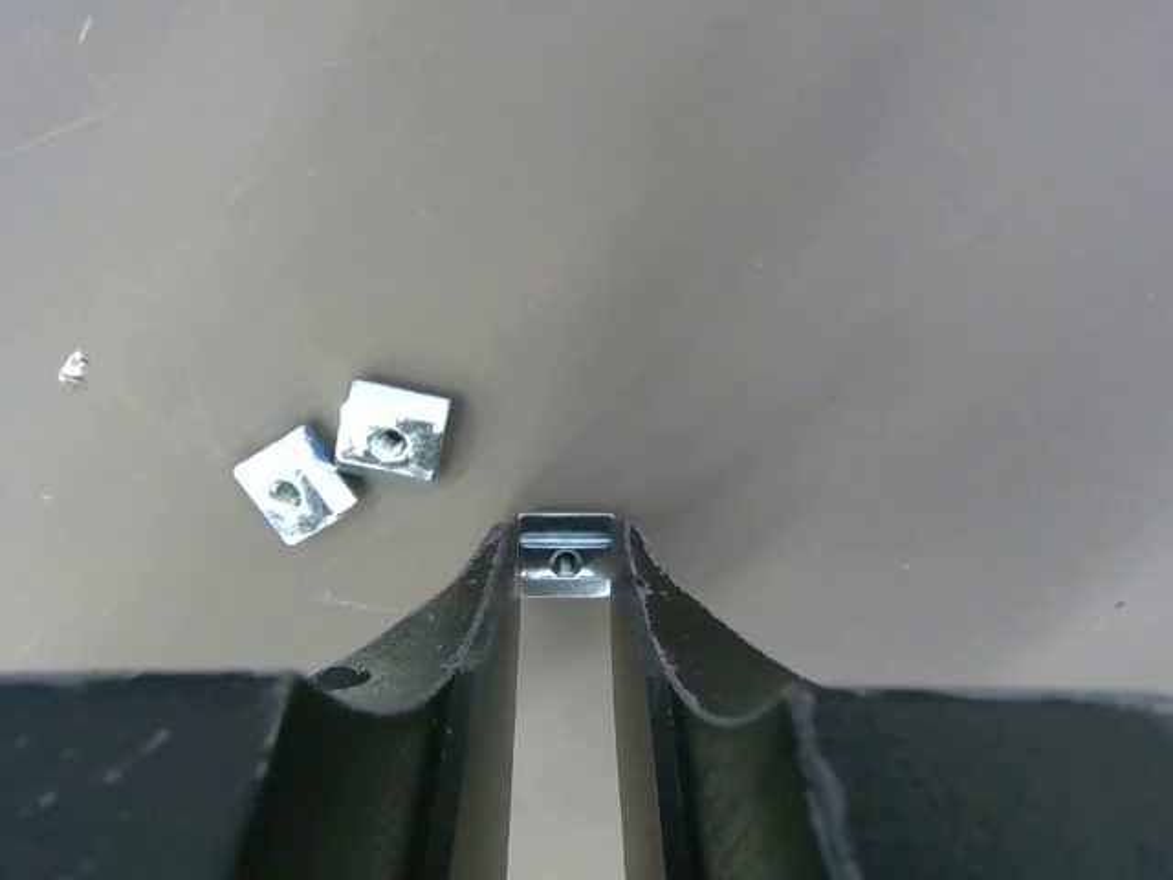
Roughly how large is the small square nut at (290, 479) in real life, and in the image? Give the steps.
Physical size: about 2.0 cm
Edge pixels: (268, 446), (323, 528)
Size in pixels = sqrt((323 - 268)^2 + (528 - 446)^2) = 99 px
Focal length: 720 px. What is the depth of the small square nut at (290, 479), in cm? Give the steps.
Depth = focal length * physical size / size in pixels = 720 * 2.0 / 99 = 14.5 cm
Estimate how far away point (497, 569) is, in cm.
11.4
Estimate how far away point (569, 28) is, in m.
0.122
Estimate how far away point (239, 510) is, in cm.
14.7
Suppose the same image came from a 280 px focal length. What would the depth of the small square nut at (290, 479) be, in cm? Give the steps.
Depth = focal length * physical size / size in pixels = 280 * 2.0 / 99 = 5.7 cm
